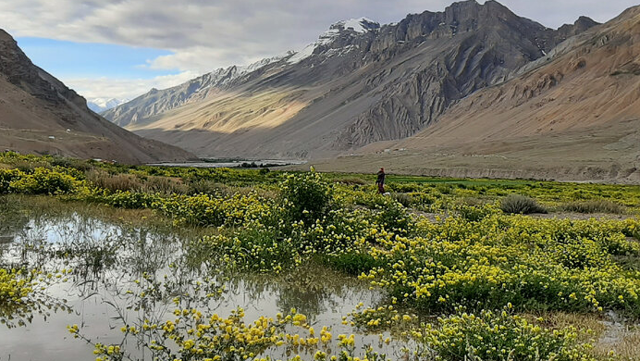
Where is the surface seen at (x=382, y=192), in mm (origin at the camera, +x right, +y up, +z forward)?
(3072, -540, 27888)

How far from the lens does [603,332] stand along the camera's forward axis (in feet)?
26.2

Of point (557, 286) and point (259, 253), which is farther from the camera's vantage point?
point (259, 253)

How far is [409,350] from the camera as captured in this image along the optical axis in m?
6.78

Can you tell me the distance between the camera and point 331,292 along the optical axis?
973 centimetres

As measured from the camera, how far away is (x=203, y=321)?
7.63 meters

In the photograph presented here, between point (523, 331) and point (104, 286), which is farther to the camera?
point (104, 286)

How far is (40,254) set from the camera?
11.2m

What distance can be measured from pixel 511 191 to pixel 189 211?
2986 centimetres

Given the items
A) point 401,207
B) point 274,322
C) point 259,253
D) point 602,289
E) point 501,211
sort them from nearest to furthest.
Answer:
point 274,322 → point 602,289 → point 259,253 → point 401,207 → point 501,211

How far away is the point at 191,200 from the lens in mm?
16667

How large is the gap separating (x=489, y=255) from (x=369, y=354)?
6.95 meters

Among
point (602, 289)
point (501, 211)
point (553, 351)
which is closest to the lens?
point (553, 351)

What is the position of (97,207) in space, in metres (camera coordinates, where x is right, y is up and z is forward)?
(-7.18, -0.86, 18.22)

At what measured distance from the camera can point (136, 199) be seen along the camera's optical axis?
18.8 m

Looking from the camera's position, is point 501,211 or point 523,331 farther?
point 501,211

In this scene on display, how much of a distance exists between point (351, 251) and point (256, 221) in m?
3.39

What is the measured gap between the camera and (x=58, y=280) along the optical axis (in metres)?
9.48

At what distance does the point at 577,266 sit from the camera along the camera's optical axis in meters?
12.6

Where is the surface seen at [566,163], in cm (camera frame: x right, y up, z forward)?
(3441, 247, 7899)

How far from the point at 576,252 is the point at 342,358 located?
30.5 feet

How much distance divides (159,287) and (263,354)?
10.5 ft

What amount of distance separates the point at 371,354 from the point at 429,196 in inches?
917
